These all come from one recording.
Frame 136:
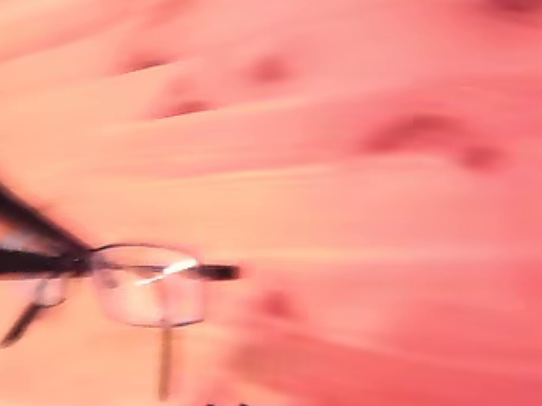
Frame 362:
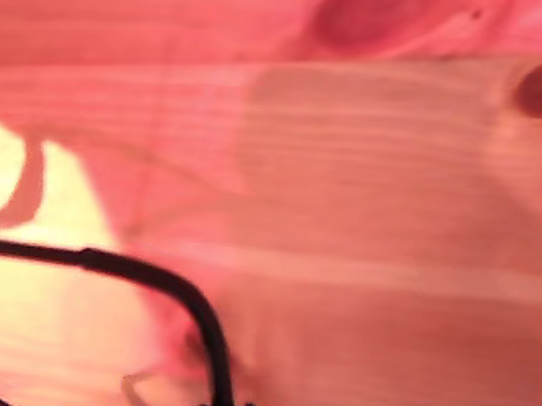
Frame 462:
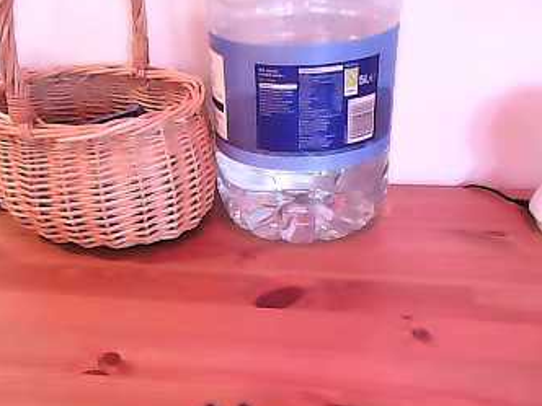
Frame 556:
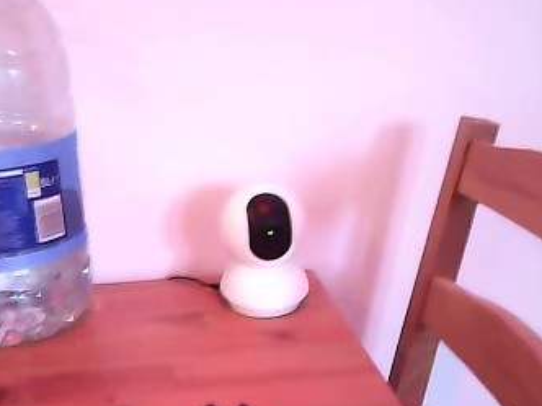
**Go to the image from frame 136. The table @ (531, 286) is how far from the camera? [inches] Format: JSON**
{"answer_in": 10.4}

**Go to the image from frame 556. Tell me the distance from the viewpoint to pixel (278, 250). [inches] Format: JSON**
{"answer_in": 26.4}

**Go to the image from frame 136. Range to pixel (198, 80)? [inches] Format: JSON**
{"answer_in": 17.8}

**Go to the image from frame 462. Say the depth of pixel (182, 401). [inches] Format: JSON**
{"answer_in": 18.4}

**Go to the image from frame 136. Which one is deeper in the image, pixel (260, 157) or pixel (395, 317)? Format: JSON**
{"answer": "pixel (260, 157)"}

